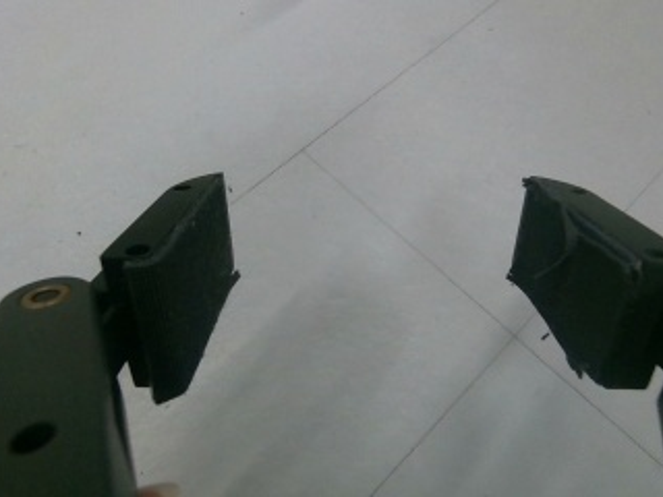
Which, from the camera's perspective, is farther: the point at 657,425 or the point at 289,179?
the point at 289,179

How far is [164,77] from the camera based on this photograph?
18.0 centimetres

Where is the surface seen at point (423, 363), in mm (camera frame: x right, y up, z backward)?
(26, -32, -125)

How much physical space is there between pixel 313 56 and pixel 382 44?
0.028m

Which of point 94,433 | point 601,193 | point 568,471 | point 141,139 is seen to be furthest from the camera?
point 141,139

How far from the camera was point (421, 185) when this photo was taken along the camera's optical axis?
0.149 meters

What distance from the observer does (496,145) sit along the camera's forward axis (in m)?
0.153

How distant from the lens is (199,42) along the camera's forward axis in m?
0.187

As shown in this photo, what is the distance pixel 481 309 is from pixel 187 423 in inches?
3.48

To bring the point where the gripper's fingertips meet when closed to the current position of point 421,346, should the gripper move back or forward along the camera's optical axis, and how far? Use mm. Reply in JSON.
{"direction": "forward", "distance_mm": 20}

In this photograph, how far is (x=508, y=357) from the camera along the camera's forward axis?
0.125m

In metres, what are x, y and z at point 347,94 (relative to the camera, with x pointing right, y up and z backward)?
(0.006, 0.058, -0.170)

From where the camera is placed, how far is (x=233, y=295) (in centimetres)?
13.8

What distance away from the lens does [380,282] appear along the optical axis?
0.136 m

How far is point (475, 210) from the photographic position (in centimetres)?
14.4

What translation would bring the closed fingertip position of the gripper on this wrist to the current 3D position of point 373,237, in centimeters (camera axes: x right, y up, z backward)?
(0.6, -0.1, -3.6)

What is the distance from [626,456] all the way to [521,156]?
0.307ft

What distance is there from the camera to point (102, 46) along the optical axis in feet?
0.621

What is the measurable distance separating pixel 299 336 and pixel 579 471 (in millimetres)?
81

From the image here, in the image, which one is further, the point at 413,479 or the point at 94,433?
the point at 413,479

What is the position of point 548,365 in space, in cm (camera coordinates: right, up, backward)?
(6.0, -3.3, -12.3)

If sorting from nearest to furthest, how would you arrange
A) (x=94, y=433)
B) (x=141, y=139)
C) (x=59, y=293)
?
(x=94, y=433) < (x=59, y=293) < (x=141, y=139)

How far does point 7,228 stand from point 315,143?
0.108 meters

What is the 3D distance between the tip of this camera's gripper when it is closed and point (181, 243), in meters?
0.043

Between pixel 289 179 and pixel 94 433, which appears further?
pixel 289 179

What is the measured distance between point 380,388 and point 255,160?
0.088m

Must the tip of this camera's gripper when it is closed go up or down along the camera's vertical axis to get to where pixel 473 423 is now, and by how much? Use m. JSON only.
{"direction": "down", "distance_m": 0.051}
